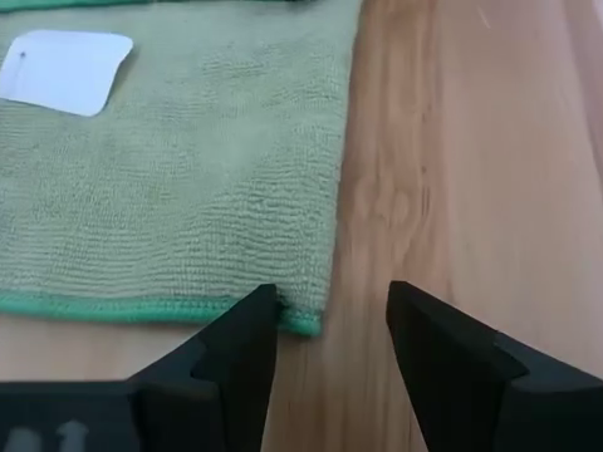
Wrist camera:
How far back from the lens is the white tag @ <65, 68>? [centimetres] Just the number.

15.3

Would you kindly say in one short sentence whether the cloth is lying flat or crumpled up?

The cloth is lying mostly flat on the table.

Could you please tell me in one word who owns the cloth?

Unknown

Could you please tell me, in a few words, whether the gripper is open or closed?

It is open.

